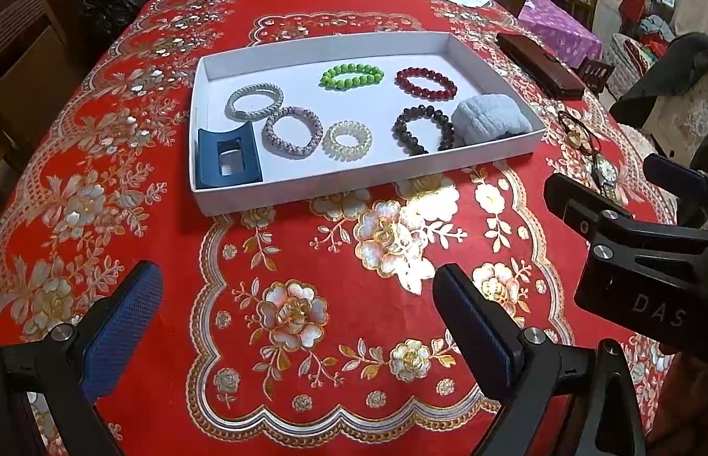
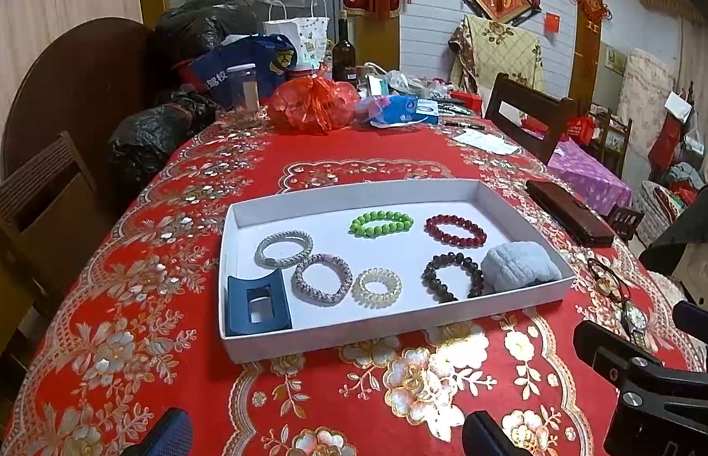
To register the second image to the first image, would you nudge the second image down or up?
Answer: up
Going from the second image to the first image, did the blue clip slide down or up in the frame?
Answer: up
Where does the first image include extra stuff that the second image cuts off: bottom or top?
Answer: bottom
